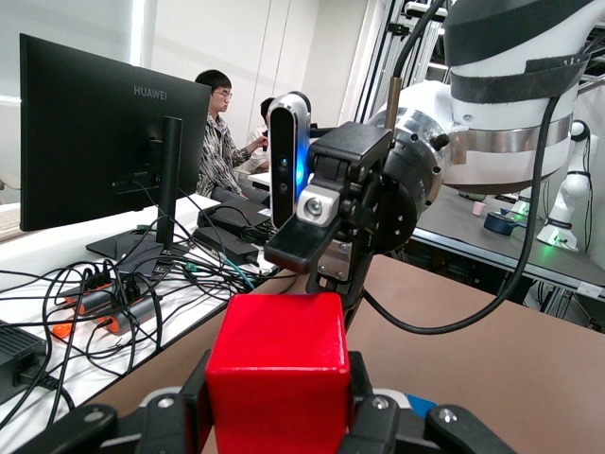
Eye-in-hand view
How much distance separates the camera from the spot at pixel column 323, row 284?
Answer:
Approx. 11.3 in.
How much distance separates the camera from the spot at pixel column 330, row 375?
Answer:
Approx. 4.7 in.
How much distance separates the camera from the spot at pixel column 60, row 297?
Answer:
Approx. 24.8 in.
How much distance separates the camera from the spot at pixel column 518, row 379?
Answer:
Approx. 29.5 in.
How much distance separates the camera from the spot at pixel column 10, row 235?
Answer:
Approx. 31.5 in.
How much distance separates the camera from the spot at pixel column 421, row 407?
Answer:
Approx. 21.0 in.
